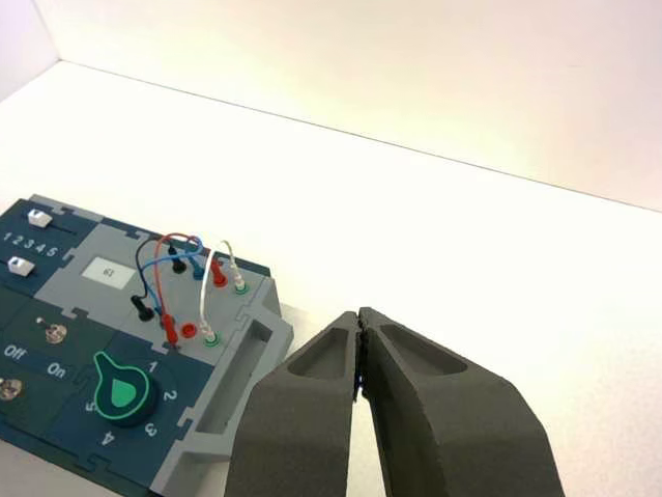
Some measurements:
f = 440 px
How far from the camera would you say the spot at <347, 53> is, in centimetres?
59.9
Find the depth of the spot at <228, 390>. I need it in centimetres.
37.8
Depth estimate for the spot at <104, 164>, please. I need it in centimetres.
65.9
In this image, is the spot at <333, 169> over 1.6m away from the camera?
Nope.
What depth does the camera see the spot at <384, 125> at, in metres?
0.662
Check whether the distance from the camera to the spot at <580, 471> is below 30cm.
Nope.
